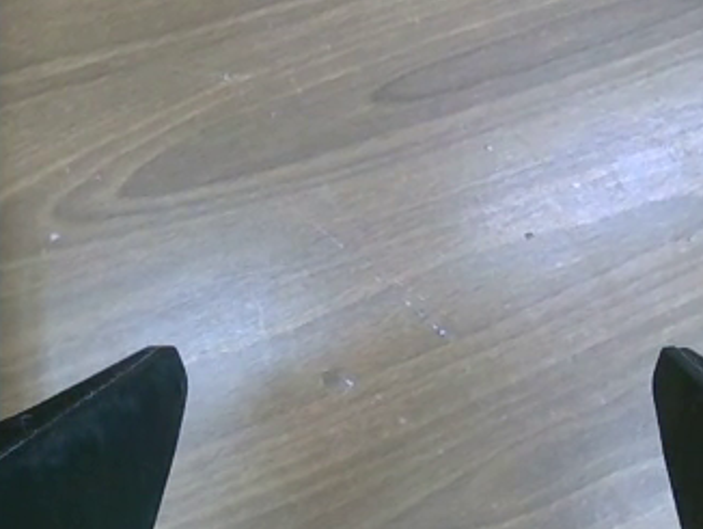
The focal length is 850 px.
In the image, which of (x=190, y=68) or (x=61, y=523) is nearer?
(x=61, y=523)

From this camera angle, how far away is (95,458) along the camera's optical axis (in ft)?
0.394

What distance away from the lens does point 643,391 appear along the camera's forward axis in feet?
1.001

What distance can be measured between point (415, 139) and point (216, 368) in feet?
0.357

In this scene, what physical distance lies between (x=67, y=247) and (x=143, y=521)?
18.6cm

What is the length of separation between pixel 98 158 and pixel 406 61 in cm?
11.6

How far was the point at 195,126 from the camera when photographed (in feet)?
1.020

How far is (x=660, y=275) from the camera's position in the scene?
12.20 inches

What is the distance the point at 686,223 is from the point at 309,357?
0.496ft

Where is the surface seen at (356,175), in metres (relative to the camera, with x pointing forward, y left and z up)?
(0.311, -0.003, 0.032)

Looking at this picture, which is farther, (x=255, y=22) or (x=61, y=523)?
(x=255, y=22)

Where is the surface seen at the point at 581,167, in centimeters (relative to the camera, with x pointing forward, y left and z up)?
(31.3, -8.7, 3.7)

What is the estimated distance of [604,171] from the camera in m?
0.313

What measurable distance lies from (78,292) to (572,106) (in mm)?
191

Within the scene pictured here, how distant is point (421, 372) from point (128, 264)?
11.0 centimetres

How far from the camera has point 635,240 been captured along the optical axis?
0.311m

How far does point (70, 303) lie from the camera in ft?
0.996

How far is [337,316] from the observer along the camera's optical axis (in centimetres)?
30.5

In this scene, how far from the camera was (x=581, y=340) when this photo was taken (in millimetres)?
307

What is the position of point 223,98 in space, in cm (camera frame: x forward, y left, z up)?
(31.2, 4.5, 6.0)
